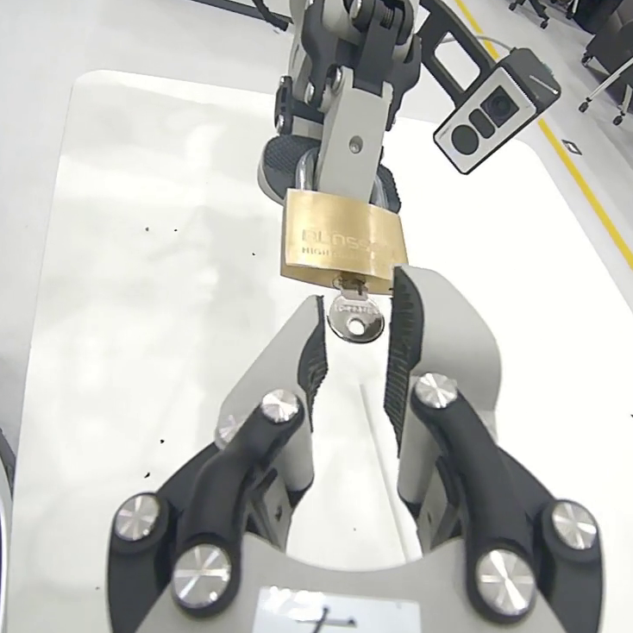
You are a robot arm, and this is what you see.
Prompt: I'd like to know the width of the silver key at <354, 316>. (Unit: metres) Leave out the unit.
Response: 0.018

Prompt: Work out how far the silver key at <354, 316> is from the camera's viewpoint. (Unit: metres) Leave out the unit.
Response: 0.146

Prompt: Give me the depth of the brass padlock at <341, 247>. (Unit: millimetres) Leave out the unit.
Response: 146

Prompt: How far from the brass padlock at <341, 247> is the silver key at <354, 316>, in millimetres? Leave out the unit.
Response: 25

